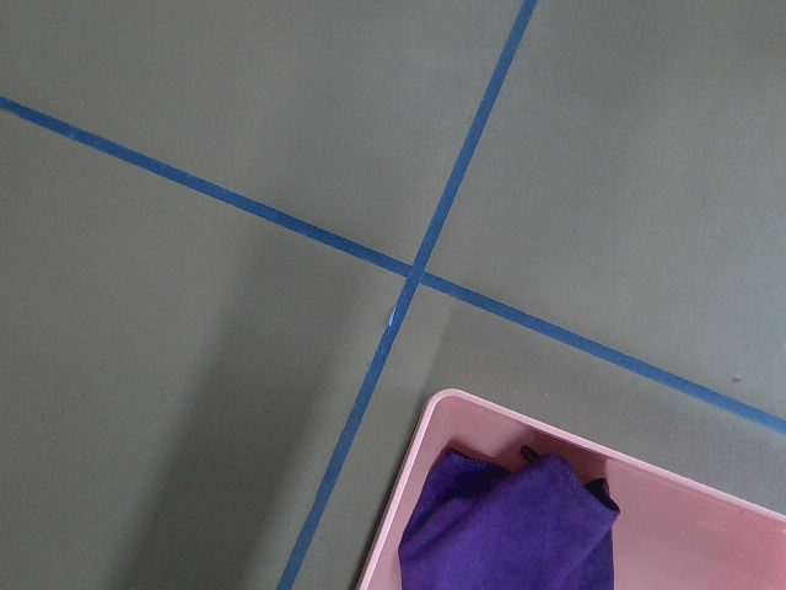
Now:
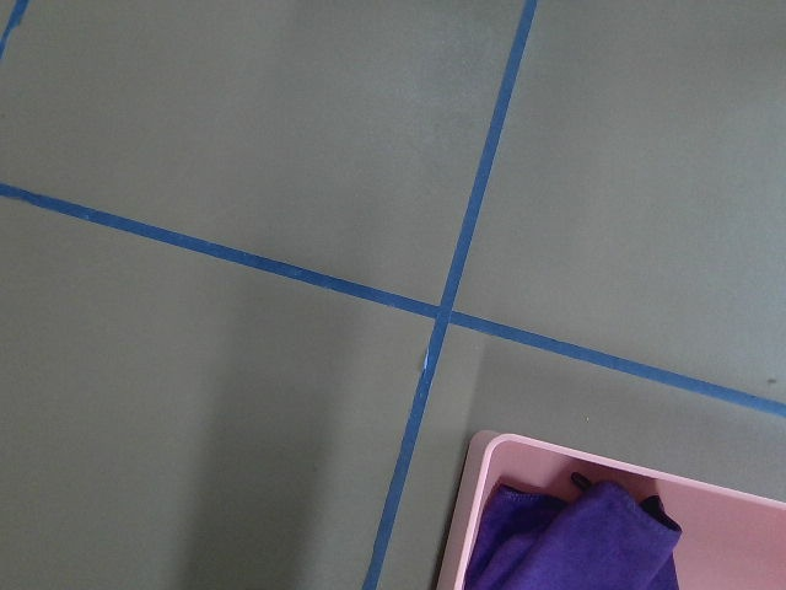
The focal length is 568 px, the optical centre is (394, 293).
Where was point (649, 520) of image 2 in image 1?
[588, 497]
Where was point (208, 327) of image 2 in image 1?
[179, 258]
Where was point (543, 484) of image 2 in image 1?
[492, 453]
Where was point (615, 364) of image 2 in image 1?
[581, 344]
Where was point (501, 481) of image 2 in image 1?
[451, 444]
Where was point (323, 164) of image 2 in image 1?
[314, 109]
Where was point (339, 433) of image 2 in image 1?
[297, 378]
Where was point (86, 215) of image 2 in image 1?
[73, 134]
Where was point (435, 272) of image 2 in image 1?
[412, 231]
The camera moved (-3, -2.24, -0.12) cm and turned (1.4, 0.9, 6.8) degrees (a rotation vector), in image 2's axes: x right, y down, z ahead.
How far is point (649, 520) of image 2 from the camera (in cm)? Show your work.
Match in image 1: (588, 497)
Lens distortion: small
Corrected for the turn = (588, 497) rotated by (-1.4, -0.9, -6.8) degrees = (603, 488)
Shift in x = 603 - 649 = -46 px
Pixels from centre = 603 - 394 = 209 px
Depth = (focal length * move right - pixels from centre * move ahead) / shift = (568 * (-3) - 209 * (-0.12)) / (-46) = (-1704 - (-25.08)) / (-46) = -1678.92 / (-46) = 36.5 cm
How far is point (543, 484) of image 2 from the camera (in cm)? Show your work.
Match in image 1: (492, 453)
Lens distortion: small
Corrected for the turn = (492, 453) rotated by (-1.4, -0.9, -6.8) degrees = (503, 455)
Shift in x = 503 - 543 = -40 px
Pixels from centre = 503 - 394 = 109 px
Depth = (focal length * move right - pixels from centre * move ahead) / shift = (568 * (-3) - 109 * (-0.12)) / (-40) = (-1704 - (-13.08)) / (-40) = -1690.92 / (-40) = 42.3 cm
